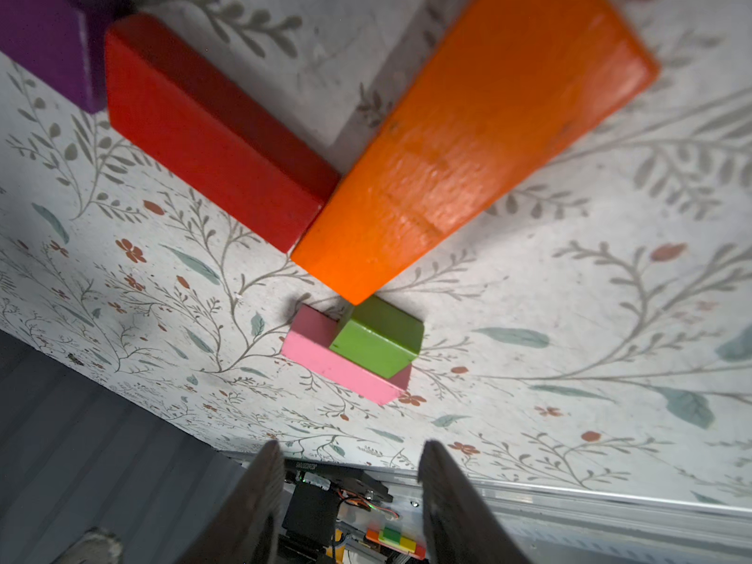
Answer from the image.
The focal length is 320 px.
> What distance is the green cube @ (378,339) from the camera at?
About 124 millimetres.
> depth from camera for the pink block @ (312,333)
About 144 millimetres.
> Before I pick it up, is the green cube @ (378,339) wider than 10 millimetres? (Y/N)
Y.
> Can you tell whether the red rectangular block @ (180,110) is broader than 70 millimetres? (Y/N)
N.
